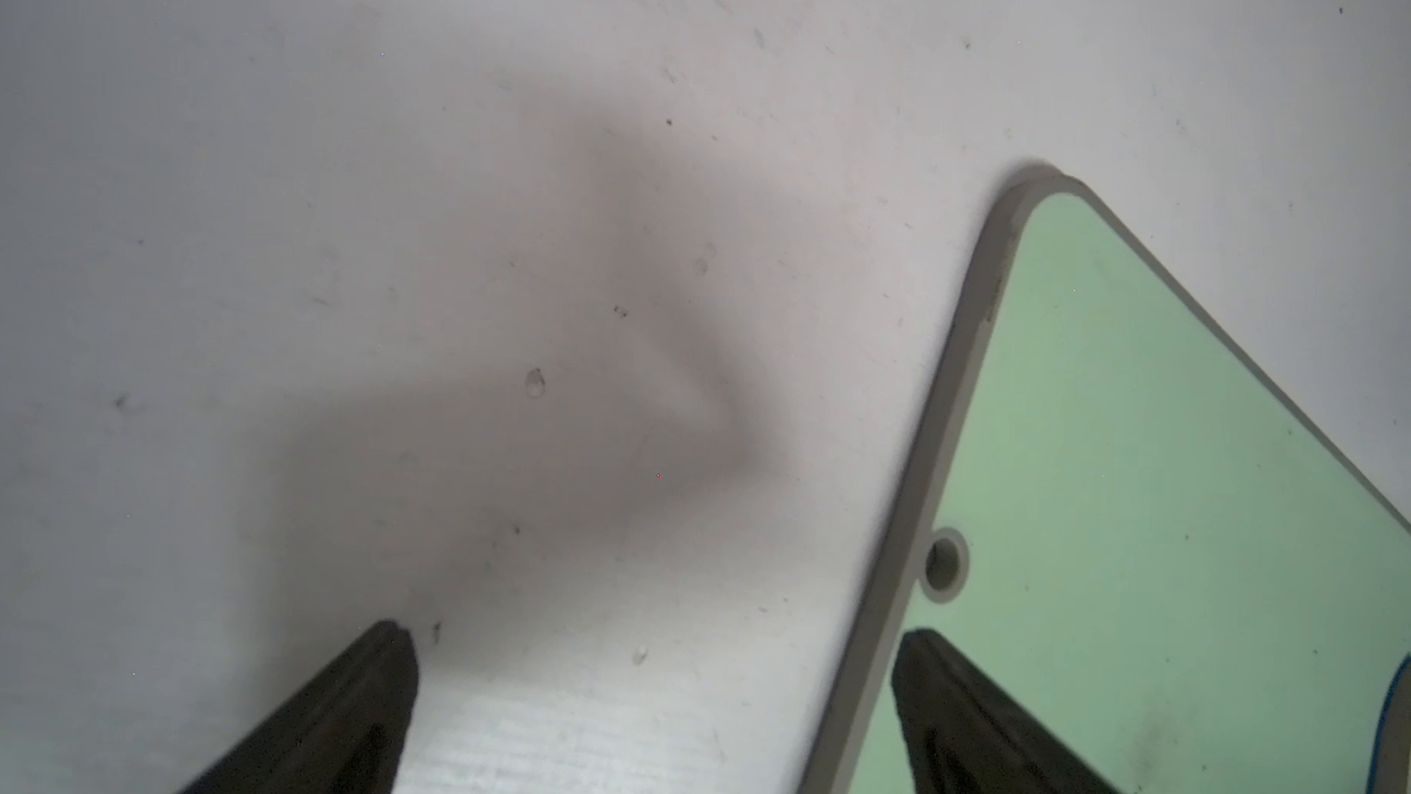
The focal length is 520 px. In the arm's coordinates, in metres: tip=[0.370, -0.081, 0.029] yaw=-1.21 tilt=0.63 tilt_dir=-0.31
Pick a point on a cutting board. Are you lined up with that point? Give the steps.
Cutting board: at (1131, 461)
Going straight down, the gripper lands at: (632, 614)
Gap right in the image ≈ 0.168 m
Gap up in the image ≈ 0.019 m
Image right, in the arm's axes = (cos(yaw), sin(yaw)) = (cos(-1.21), sin(-1.21)) = (0.353, -0.936)
Image up, in the arm's axes = (-sin(yaw), cos(yaw)) = (0.936, 0.353)
Move = gap right × image right + gap up × image up = 0.168 × (0.353, -0.936) + 0.019 × (0.936, 0.353) = (0.077, -0.151) m
New position = tip + move = (0.370, -0.081) + (0.077, -0.151) = (0.447, -0.232) m
Distance to move = √(0.077² + (-0.151)²) = 0.169 m
Lined up (within 0.02 m)? 0.169 ≥ 0.02, so no
